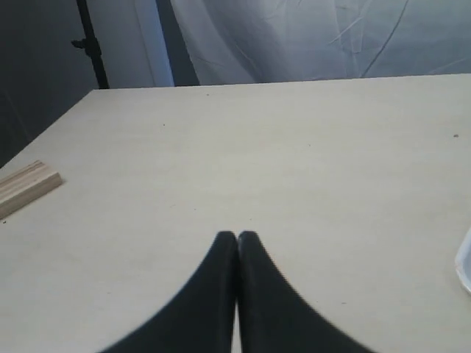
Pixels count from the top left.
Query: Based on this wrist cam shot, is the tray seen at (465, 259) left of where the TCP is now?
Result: Nope
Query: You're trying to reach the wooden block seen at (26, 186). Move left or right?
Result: Left
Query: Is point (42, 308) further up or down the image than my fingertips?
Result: Down
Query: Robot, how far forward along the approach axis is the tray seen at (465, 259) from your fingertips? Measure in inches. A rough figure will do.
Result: 6 in
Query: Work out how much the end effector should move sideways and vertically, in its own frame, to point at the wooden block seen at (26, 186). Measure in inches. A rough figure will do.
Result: 10 in to the left, 4 in down
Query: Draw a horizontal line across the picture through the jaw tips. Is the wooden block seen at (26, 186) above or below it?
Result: Above
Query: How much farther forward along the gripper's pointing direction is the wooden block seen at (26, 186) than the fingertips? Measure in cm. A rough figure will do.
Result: 29 cm
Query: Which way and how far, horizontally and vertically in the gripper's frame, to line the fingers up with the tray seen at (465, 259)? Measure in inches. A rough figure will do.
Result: 7 in to the right, 4 in down
